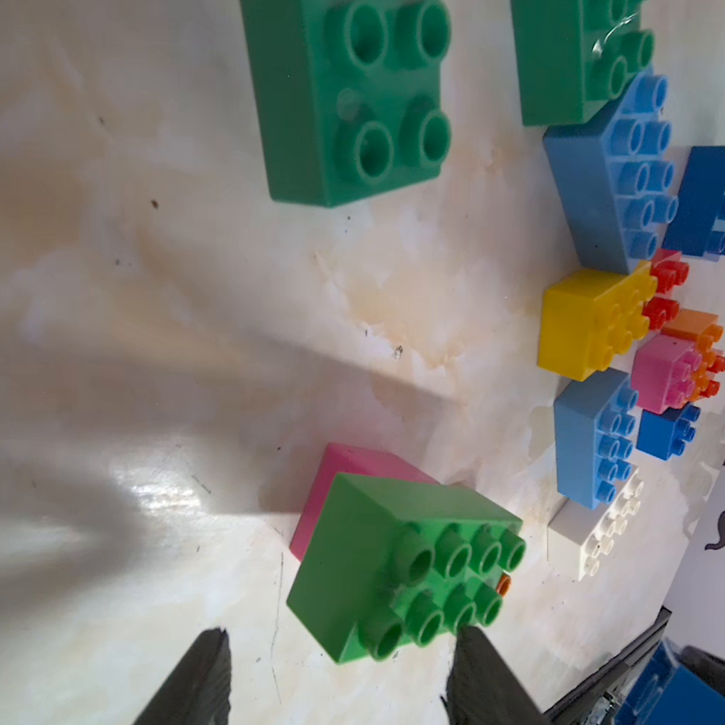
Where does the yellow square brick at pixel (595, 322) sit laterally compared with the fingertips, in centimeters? 9.4 cm right
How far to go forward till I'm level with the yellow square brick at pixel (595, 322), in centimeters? About 10.3 cm
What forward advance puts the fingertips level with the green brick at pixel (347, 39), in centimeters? About 2.6 cm
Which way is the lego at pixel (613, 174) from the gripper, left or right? Right
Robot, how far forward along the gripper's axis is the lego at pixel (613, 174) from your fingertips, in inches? About 4.0 in
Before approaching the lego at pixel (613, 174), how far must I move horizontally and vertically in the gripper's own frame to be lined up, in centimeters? 8.8 cm right, then 7.6 cm up
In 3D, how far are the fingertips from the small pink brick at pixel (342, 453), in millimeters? About 48 mm
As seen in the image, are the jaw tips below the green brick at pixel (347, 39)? Yes
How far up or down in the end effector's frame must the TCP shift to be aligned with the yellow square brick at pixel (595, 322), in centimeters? 2.9 cm up
